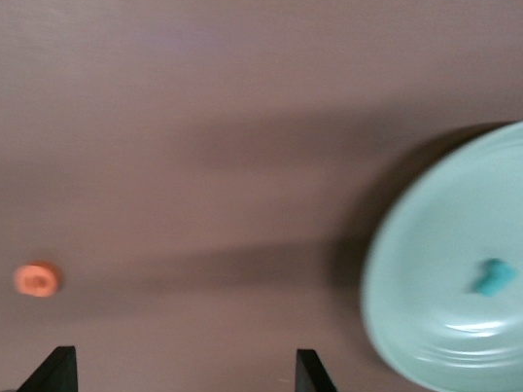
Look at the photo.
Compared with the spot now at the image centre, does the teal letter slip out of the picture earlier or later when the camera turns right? later
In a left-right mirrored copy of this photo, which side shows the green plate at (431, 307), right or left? left
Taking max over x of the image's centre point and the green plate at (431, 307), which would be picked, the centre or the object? the object
